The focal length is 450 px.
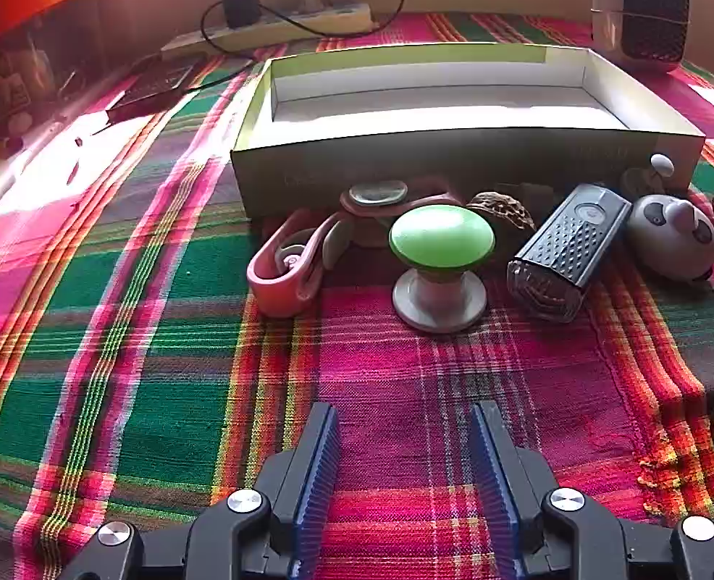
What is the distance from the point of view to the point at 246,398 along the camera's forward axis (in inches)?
5.47

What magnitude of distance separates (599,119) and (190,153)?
27.5cm

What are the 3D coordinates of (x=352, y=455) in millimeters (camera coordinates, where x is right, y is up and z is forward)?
(-2, -47, 122)

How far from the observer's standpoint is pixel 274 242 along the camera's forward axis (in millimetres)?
167

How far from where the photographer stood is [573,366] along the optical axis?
13.3 centimetres

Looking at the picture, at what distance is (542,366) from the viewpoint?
0.14 meters

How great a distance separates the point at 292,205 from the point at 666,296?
166mm

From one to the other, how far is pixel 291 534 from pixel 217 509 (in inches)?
0.59

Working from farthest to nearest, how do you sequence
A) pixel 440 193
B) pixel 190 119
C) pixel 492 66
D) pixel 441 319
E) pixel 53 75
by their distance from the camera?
1. pixel 53 75
2. pixel 190 119
3. pixel 492 66
4. pixel 440 193
5. pixel 441 319

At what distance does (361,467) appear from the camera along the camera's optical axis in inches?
4.69

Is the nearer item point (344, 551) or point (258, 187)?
point (344, 551)

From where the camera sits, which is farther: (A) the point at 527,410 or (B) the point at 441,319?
(B) the point at 441,319

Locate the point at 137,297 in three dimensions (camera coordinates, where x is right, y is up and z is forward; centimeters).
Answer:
(-9.7, -0.3, 17.9)

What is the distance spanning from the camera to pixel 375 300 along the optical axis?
0.16 meters

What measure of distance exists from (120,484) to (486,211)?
0.16 metres

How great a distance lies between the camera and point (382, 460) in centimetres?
12.0

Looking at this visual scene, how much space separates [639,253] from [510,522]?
143mm

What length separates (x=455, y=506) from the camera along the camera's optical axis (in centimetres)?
10.7

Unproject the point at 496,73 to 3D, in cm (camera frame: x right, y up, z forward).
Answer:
(10.0, 16.3, 29.3)

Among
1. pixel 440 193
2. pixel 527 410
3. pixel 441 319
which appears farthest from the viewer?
pixel 440 193

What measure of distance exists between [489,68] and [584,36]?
0.981ft

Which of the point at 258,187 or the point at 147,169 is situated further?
the point at 147,169

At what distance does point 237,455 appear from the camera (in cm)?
12.5
